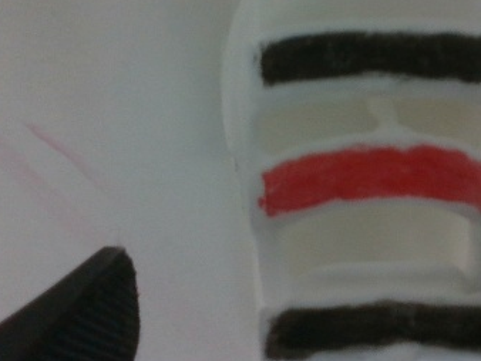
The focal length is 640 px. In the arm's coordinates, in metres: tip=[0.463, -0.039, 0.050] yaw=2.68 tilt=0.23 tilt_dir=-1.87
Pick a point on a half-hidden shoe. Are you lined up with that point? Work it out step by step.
Half-hidden shoe: at (363, 137)
Where the gripper would land: (334, 281)
Error right in the picture ≈ 0.005 m
Error up in the picture ≈ 0.027 m
Picture right, in the arm's axes = (cos(yaw), sin(yaw)) = (cos(2.68), sin(2.68)) = (-0.895, 0.445)
Picture up, in the arm's axes = (-sin(yaw), cos(yaw)) = (-0.445, -0.895)
Move = error right × picture right + error up × picture up = 0.005 × (-0.895, 0.445) + 0.027 × (-0.445, -0.895) = (-0.016, -0.022) m
Goal = tip + move = (0.463, -0.039) + (-0.016, -0.022) = (0.447, -0.061) m
Distance to move = √((-0.016)² + (-0.022)²) = 0.027 m
Lined up (within 0.02 m)? 0.027 ≥ 0.02, so no
